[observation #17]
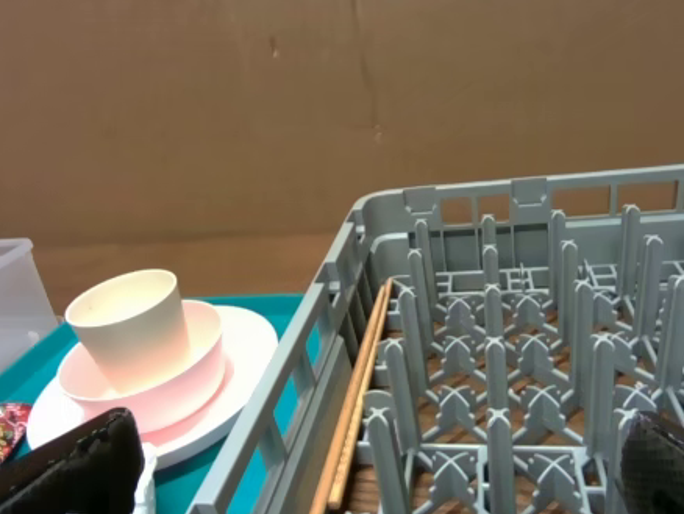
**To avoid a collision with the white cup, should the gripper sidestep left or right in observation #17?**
right

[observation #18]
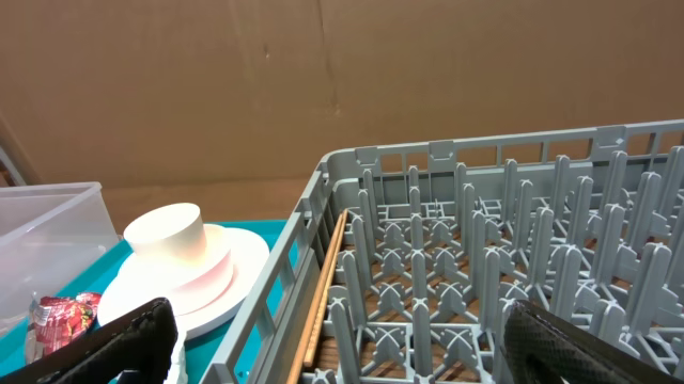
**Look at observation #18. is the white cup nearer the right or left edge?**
left

